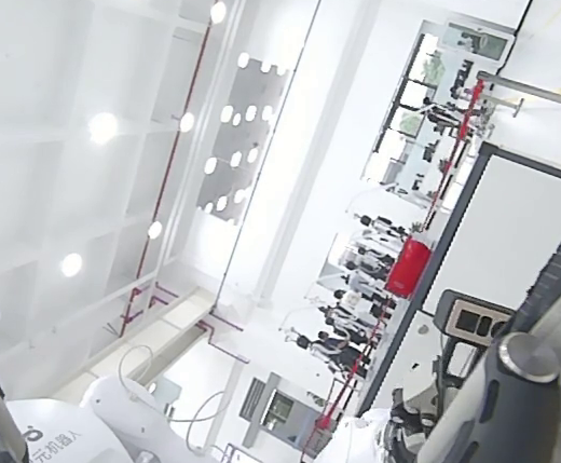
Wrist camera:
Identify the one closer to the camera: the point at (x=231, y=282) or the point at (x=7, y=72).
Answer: The point at (x=231, y=282) and the point at (x=7, y=72) differ in depth, and the closer of them is the point at (x=7, y=72).
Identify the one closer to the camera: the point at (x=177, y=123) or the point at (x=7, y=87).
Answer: The point at (x=177, y=123) and the point at (x=7, y=87) differ in depth, and the closer of them is the point at (x=7, y=87).
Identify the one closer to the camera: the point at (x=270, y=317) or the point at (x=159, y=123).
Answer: The point at (x=270, y=317) and the point at (x=159, y=123) differ in depth, and the closer of them is the point at (x=159, y=123).
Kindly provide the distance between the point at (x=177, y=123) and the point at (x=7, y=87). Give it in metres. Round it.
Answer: The distance of the point at (x=177, y=123) from the point at (x=7, y=87) is about 2.4 metres.
